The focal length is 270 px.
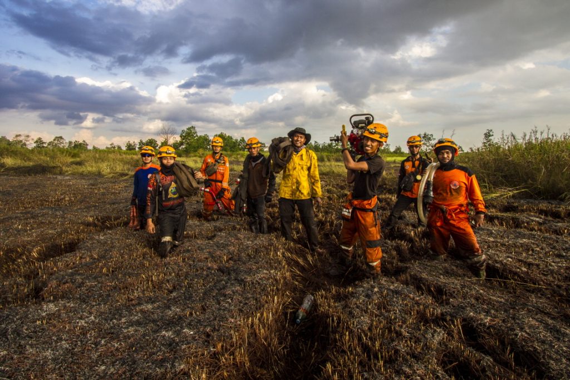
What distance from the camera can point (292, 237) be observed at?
5.10m

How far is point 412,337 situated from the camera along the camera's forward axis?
2.38 meters

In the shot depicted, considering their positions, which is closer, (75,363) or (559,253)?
(75,363)

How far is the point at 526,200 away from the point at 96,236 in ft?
33.1

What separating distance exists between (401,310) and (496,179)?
8.44 meters

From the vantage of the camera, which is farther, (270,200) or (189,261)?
(270,200)

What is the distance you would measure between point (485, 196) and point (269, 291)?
7.48 meters

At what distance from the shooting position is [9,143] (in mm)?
24016

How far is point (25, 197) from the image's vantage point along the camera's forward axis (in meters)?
8.85

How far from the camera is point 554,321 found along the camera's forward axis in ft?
8.20

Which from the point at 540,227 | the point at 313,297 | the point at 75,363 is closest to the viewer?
the point at 75,363

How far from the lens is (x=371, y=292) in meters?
3.11

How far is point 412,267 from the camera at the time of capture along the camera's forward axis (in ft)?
12.3

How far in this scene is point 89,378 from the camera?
2.03 metres

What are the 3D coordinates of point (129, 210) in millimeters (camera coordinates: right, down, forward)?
(-4245, 547, 7414)

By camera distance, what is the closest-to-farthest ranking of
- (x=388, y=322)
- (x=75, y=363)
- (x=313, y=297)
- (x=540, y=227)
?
(x=75, y=363), (x=388, y=322), (x=313, y=297), (x=540, y=227)

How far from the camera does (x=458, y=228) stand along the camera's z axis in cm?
362

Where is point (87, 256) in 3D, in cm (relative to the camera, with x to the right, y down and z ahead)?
(-294, 100, 405)

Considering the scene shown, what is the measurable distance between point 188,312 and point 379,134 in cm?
307

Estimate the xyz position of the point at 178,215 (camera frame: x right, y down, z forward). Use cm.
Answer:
(-187, 45, 479)

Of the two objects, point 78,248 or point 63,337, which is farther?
point 78,248

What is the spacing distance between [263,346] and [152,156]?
15.4 ft

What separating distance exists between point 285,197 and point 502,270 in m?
3.21
